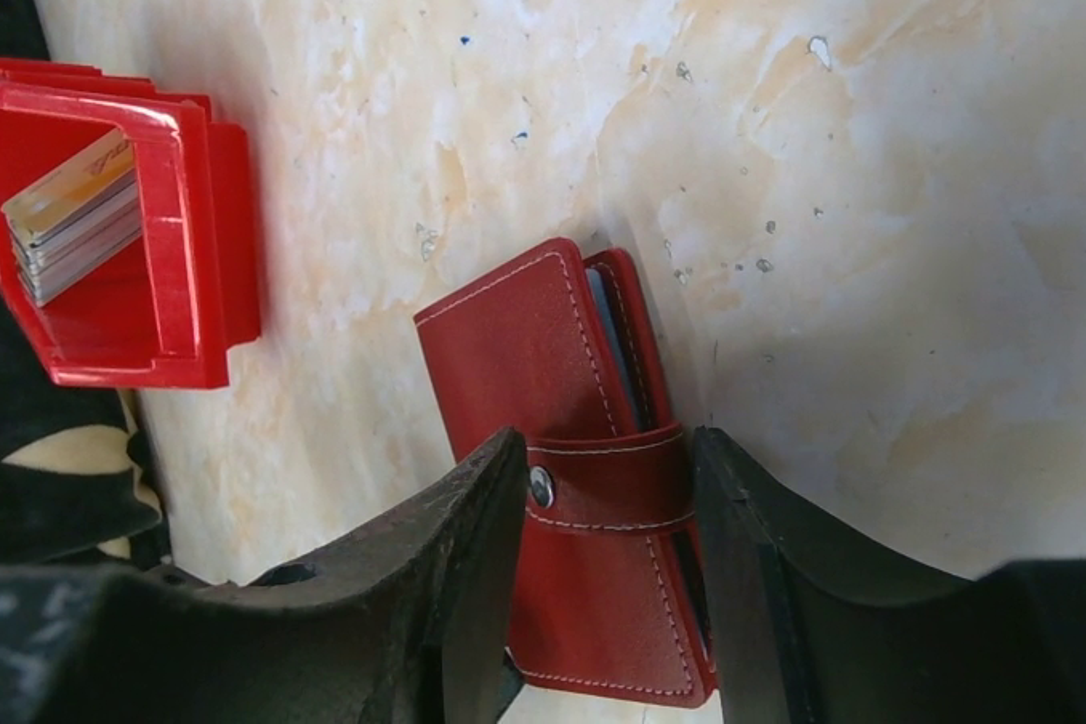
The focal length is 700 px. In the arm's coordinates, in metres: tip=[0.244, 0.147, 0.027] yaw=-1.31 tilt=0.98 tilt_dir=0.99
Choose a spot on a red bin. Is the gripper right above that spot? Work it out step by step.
Red bin: at (193, 244)
Where the gripper would land: (613, 439)
Offset right in the picture ≈ -0.223 m
Offset up in the picture ≈ 0.033 m
Picture right, in the arm's axes = (cos(yaw), sin(yaw)) = (cos(-1.31), sin(-1.31)) = (0.258, -0.966)
Picture up, in the arm's axes = (-sin(yaw), cos(yaw)) = (0.966, 0.258)
Move = offset right * picture right + offset up * picture up = -0.223 * (0.258, -0.966) + 0.033 * (0.966, 0.258) = (-0.026, 0.224) m
Goal = tip + move = (0.244, 0.147) + (-0.026, 0.224) = (0.218, 0.371) m
Distance to move = sqrt((-0.026)^2 + 0.224^2) = 0.226 m
Lined up (within 0.02 m)? 0.226 >= 0.02, so no
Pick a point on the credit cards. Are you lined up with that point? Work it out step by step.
Credit cards: at (72, 212)
Where the gripper would land: (613, 439)
Offset right in the picture ≈ -0.292 m
Offset up in the picture ≈ 0.045 m
Picture right, in the arm's axes = (cos(yaw), sin(yaw)) = (cos(-1.31), sin(-1.31)) = (0.258, -0.966)
Picture up, in the arm's axes = (-sin(yaw), cos(yaw)) = (0.966, 0.258)
Move = offset right * picture right + offset up * picture up = -0.292 * (0.258, -0.966) + 0.045 * (0.966, 0.258) = (-0.032, 0.294) m
Goal = tip + move = (0.244, 0.147) + (-0.032, 0.294) = (0.212, 0.441) m
Distance to move = sqrt((-0.032)^2 + 0.294^2) = 0.296 m
Lined up (within 0.02 m)? 0.296 >= 0.02, so no
